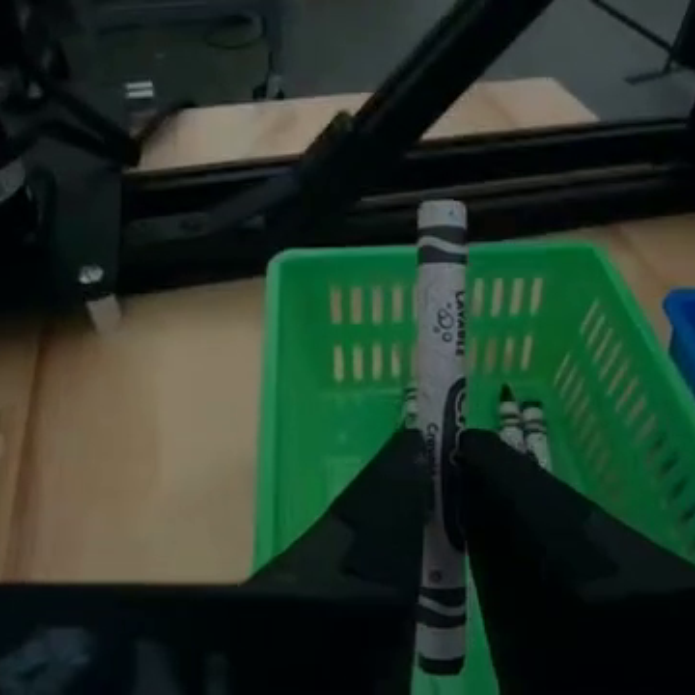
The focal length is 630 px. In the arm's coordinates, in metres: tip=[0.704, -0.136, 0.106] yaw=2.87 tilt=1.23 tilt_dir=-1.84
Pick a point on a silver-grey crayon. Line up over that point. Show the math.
Silver-grey crayon: pixel (439, 331)
Where the gripper would land: (453, 461)
Error right in the image: about -0.002 m
Error up in the image: about 0.009 m
Image right, in the arm's axes = (cos(yaw), sin(yaw)) = (cos(2.87), sin(2.87)) = (-0.963, 0.268)
Image up, in the arm's axes = (-sin(yaw), cos(yaw)) = (-0.268, -0.963)
Move = error right * image right + error up * image up = -0.002 * (-0.963, 0.268) + 0.009 * (-0.268, -0.963) = (0.000, -0.009) m
New position = tip + move = (0.704, -0.136) + (0.000, -0.009) = (0.704, -0.145) m
Length of the move = sqrt(0.000^2 + (-0.009)^2) = 0.009 m
Lined up before the move (within 0.02 m)? 0.009 < 0.02, so yes
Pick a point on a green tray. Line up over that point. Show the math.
Green tray: pixel (352, 331)
Where the gripper would land: (453, 461)
Error right in the image: about -0.025 m
Error up in the image: about 0.099 m
Image right, in the arm's axes = (cos(yaw), sin(yaw)) = (cos(2.87), sin(2.87)) = (-0.963, 0.268)
Image up, in the arm's axes = (-sin(yaw), cos(yaw)) = (-0.268, -0.963)
Move = error right * image right + error up * image up = -0.025 * (-0.963, 0.268) + 0.099 * (-0.268, -0.963) = (-0.002, -0.102) m
New position = tip + move = (0.704, -0.136) + (-0.002, -0.102) = (0.702, -0.238) m
Length of the move = sqrt((-0.002)^2 + (-0.102)^2) = 0.102 m
Lined up before the move (within 0.02 m)? 0.102 >= 0.02, so no
